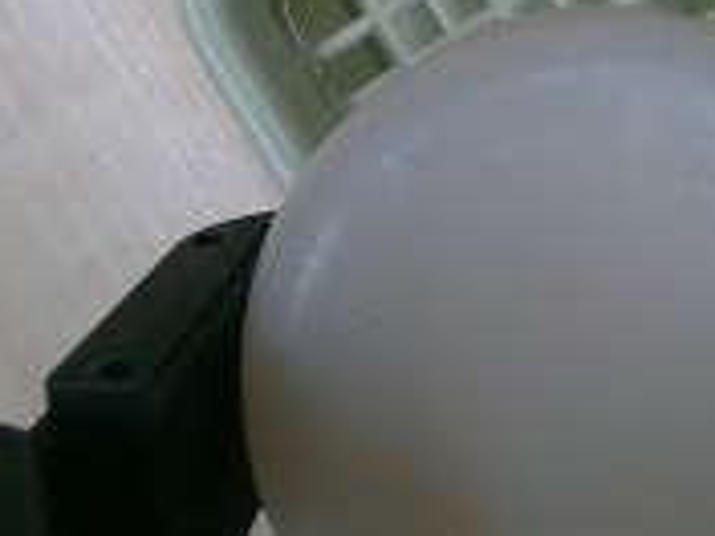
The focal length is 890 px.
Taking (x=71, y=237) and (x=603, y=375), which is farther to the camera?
(x=71, y=237)

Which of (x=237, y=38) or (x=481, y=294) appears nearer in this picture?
(x=481, y=294)

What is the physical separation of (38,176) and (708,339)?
14.3cm

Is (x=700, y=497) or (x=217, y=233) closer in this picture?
(x=700, y=497)

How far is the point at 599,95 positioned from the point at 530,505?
3.5 cm

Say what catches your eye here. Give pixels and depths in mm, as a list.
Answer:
- white ball (611, 371): 71 mm

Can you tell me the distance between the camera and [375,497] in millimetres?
78

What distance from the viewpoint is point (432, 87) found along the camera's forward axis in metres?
0.072

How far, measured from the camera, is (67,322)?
7.22 inches

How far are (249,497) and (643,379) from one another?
0.131 ft

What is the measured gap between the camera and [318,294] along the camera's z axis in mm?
76

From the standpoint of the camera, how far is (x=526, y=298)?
0.234 ft

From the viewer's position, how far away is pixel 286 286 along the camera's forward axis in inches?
3.04

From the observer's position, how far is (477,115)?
70mm

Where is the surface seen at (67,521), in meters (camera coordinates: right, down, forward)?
(-0.022, 0.019, 0.074)

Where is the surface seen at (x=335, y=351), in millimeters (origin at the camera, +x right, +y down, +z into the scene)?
(-2, 7, 76)

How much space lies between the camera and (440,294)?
0.073 m

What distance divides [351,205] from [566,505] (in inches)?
1.22
